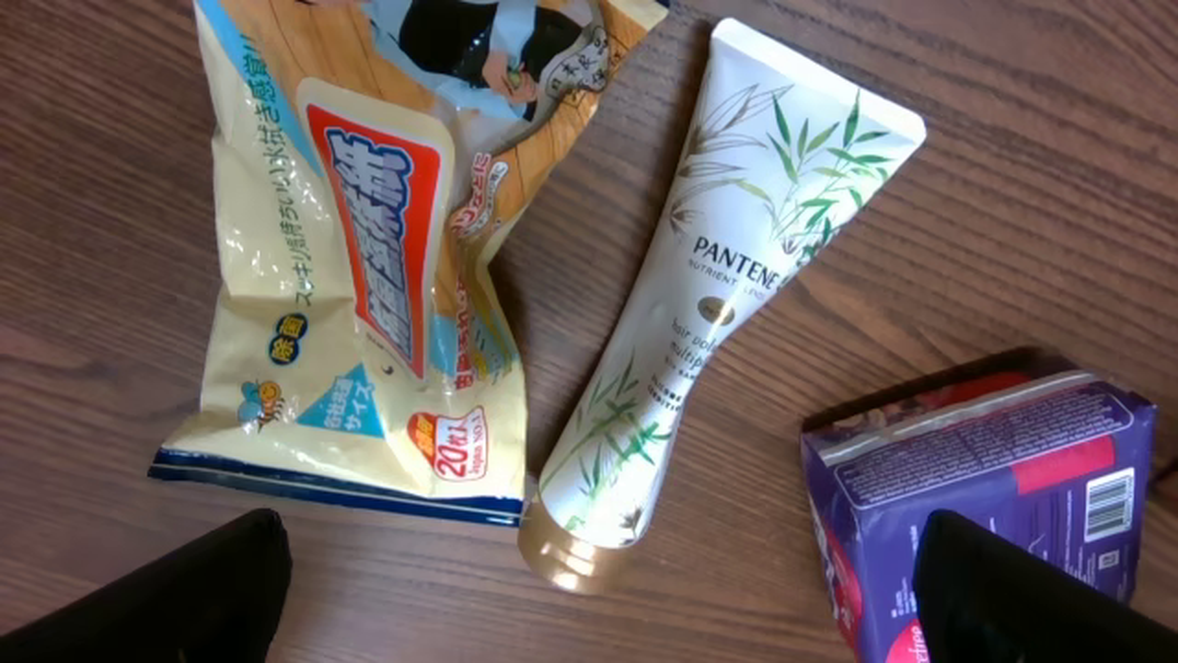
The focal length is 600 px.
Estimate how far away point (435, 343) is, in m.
0.195
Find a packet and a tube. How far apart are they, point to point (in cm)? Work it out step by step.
Packet: at (407, 107), depth ~ 15.2 cm
Tube: at (799, 140), depth ~ 19.0 cm
Difference across the image ~ 11.3 cm
Depth difference = 19.0 - 15.2 = 3.8 cm
Total distance = sqrt(difference across the image**2 + depth difference**2) = sqrt(11.3**2 + 3.8**2) = 11.9 cm
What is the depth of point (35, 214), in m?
0.213
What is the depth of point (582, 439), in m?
0.229
